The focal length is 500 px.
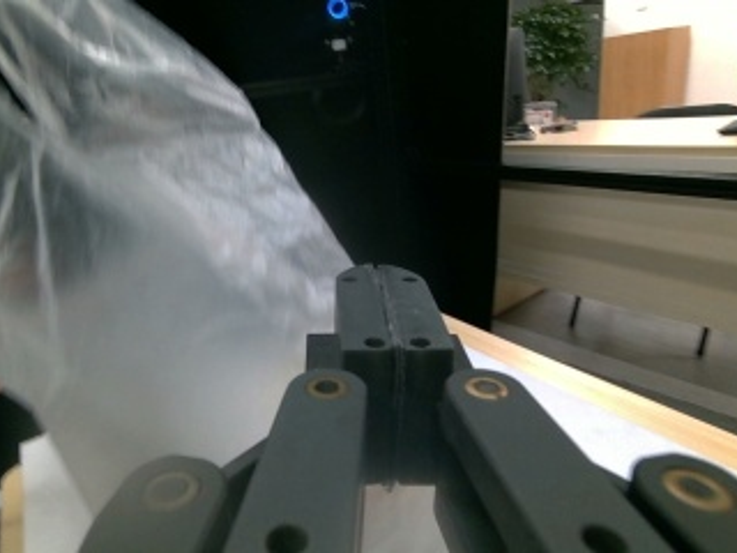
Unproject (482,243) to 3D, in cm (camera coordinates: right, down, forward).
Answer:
(33.4, -9.9, 151.5)

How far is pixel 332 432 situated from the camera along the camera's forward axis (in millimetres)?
65

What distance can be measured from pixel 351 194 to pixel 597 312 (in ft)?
3.800

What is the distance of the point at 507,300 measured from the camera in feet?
6.897

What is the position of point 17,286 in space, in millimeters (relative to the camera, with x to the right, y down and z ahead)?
(-105, 3, 141)

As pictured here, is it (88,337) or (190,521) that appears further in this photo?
(88,337)

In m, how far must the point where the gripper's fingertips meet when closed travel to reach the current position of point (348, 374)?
0.037

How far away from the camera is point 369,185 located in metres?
1.543

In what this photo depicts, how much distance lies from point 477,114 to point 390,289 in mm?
1330

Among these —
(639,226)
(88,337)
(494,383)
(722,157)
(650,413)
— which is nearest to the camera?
(494,383)

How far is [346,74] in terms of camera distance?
143.1cm

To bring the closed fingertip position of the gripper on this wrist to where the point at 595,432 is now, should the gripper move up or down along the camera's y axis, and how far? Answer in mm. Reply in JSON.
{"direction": "down", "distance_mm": 138}

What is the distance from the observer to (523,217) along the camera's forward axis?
1809mm

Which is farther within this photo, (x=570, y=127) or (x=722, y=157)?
(x=570, y=127)

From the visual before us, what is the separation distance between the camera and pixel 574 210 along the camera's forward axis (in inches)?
65.23

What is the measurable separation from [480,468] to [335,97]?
1475 millimetres

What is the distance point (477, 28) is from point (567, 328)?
3.821 ft

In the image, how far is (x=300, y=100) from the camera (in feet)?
4.588

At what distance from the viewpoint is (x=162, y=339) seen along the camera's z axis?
156mm

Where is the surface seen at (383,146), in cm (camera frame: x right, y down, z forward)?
(4.1, -38.5, 148.8)

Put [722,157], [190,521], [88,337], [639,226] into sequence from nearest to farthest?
1. [190,521]
2. [88,337]
3. [722,157]
4. [639,226]

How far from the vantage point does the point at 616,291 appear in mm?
1617

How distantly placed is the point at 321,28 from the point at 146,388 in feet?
4.613

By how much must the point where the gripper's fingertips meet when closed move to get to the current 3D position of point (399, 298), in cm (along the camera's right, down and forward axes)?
(0.7, -0.2, 0.1)

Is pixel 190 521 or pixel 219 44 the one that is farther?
pixel 219 44

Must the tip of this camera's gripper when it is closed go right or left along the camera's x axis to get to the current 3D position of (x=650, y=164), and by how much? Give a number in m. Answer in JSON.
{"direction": "right", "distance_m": 0.628}

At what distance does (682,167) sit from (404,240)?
0.749m
